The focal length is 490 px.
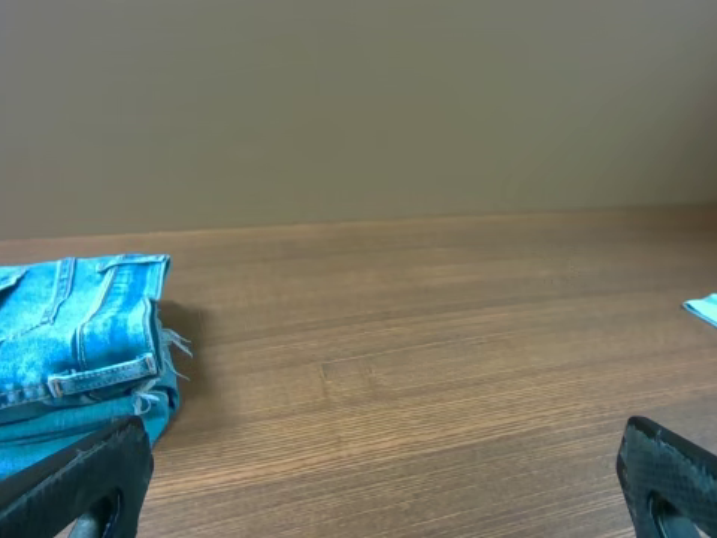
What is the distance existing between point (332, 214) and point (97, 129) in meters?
0.275

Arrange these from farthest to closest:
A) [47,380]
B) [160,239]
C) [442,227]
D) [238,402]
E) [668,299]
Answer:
[442,227] > [160,239] > [668,299] > [238,402] > [47,380]

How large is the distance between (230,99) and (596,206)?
553mm

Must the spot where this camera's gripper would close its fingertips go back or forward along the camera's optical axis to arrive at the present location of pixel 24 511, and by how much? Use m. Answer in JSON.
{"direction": "back", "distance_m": 0.029}

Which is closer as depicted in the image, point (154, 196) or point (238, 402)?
point (238, 402)

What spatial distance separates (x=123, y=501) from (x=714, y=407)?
42.3cm

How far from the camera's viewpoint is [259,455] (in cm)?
31.0

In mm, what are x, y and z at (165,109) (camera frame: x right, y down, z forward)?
(-205, -169, 528)

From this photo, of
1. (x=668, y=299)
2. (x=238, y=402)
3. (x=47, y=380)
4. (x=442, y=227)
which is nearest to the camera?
(x=47, y=380)

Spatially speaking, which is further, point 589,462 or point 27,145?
point 27,145

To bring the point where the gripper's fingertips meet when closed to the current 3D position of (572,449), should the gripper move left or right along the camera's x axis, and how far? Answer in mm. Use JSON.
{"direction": "right", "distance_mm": 140}

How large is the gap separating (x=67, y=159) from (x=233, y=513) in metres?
0.434

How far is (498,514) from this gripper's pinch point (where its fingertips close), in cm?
22.4

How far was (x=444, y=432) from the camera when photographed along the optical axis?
330 mm

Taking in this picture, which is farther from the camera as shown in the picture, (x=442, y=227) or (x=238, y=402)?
(x=442, y=227)

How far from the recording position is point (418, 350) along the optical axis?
0.408m

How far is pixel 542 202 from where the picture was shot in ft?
2.307

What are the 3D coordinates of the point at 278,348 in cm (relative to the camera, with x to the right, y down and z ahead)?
(-6.5, 6.6, 40.4)

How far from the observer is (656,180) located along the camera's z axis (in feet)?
2.401

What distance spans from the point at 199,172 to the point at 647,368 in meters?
0.503

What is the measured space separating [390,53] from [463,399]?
394mm

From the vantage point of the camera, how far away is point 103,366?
27.3cm

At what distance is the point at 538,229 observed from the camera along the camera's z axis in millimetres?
650

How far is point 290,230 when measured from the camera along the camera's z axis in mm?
608

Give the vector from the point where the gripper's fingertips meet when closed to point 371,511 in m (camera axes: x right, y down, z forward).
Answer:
(0.002, 0.105, 0.180)

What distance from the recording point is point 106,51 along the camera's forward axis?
0.491 metres

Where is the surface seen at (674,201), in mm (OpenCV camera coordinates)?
(521, -112, 764)
